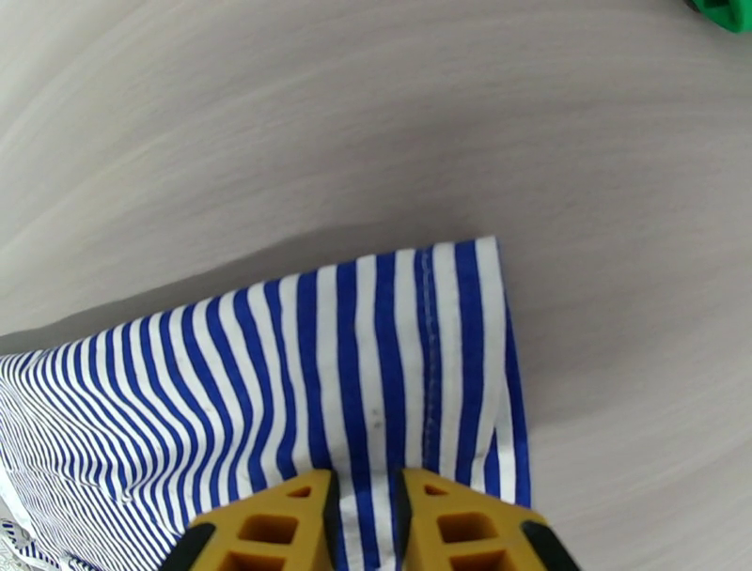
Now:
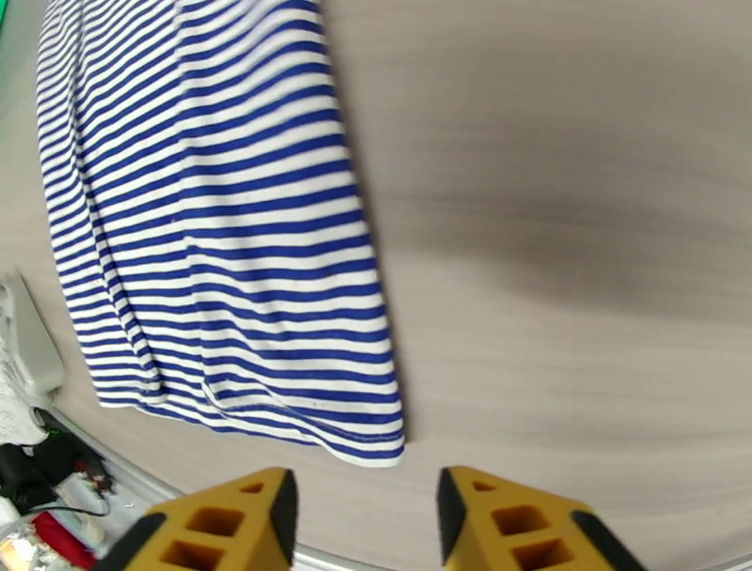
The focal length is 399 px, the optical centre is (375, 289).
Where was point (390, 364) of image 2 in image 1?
out of view
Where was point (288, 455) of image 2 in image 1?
out of view
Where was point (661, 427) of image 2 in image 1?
out of view
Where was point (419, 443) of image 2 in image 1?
out of view
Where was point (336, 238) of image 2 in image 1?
out of view
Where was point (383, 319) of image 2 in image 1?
out of view
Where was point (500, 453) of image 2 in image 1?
out of view
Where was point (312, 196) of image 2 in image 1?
out of view
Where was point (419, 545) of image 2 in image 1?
out of view
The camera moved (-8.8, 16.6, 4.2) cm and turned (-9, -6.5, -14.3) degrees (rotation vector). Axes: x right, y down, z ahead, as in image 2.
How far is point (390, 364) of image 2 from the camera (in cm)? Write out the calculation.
Match in image 1: out of view, so can't triangulate
Estimated depth ~ 15.6 cm
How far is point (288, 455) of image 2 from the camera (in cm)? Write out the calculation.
Match in image 1: out of view, so can't triangulate
Estimated depth ~ 20.3 cm
